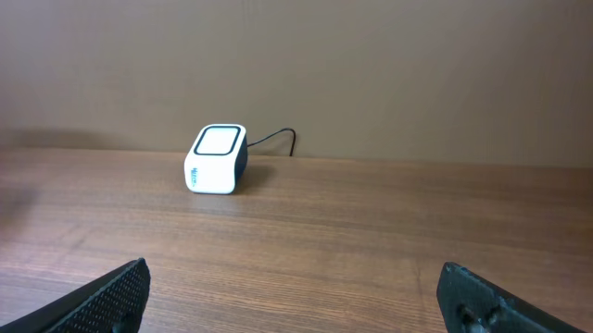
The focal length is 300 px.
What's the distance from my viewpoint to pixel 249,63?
22.9 inches
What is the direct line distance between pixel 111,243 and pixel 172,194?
5.2 inches
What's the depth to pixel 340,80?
22.2 inches
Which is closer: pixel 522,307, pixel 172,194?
pixel 522,307
